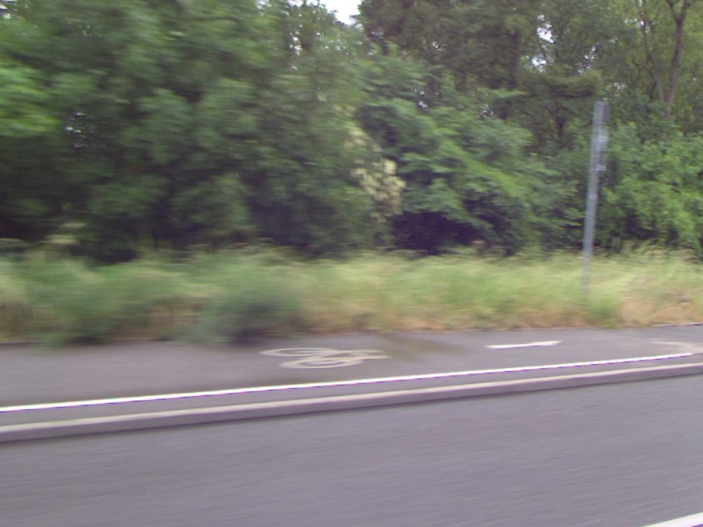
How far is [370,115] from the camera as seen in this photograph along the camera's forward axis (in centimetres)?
1820

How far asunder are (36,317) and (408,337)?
4695 millimetres

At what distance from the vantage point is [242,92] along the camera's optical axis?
11.7m

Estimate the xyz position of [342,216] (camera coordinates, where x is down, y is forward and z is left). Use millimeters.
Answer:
(-810, 13873, 130)

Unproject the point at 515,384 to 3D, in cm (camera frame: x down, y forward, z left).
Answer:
(117, 759, -165)

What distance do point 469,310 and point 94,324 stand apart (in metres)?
5.25

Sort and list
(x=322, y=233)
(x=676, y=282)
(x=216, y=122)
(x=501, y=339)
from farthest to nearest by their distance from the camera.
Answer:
1. (x=676, y=282)
2. (x=322, y=233)
3. (x=216, y=122)
4. (x=501, y=339)

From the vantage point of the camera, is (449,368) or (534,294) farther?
(534,294)

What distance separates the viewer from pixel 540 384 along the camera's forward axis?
780cm

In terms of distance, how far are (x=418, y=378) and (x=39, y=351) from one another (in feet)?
12.6

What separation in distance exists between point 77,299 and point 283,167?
530cm

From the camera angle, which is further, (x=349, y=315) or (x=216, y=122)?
(x=216, y=122)

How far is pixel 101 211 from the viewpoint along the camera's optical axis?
12772mm

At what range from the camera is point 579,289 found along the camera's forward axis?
40.1ft

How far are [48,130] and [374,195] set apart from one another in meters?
6.75

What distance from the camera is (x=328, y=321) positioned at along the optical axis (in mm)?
10039

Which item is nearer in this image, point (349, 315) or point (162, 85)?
point (349, 315)

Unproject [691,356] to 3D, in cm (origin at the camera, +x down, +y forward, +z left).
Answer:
(109, 893, -413)

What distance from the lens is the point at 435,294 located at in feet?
37.1

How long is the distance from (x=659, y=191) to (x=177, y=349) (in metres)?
17.3

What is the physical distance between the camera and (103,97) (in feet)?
39.6

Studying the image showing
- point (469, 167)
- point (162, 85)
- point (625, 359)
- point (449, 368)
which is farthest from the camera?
point (469, 167)

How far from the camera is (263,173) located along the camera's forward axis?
12.6 metres
